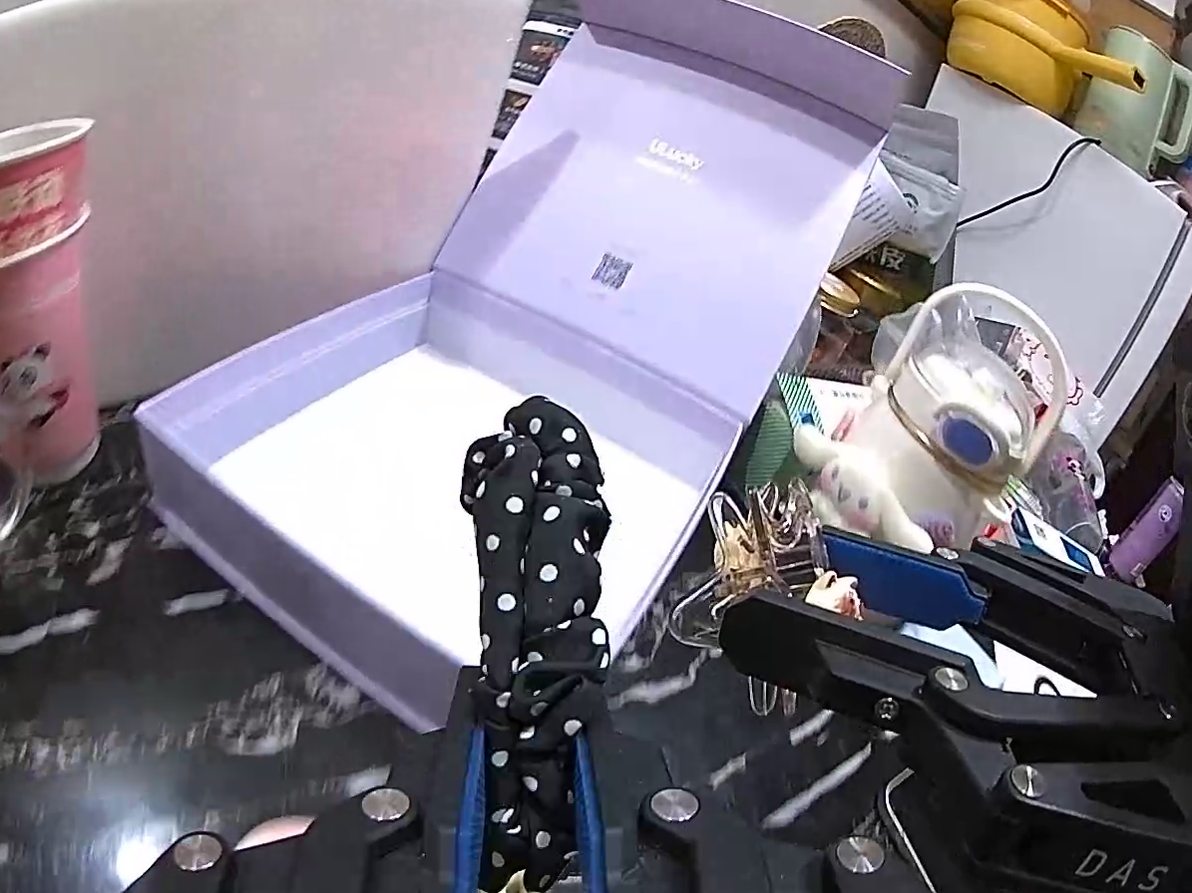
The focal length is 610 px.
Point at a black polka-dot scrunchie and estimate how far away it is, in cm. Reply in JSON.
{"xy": [534, 477], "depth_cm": 11.4}
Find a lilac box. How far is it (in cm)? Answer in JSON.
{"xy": [644, 243], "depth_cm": 32.9}
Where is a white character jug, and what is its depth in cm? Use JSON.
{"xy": [916, 472], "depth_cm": 24.5}
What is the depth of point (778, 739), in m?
0.256
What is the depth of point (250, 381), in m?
0.284
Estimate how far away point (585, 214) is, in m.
0.338
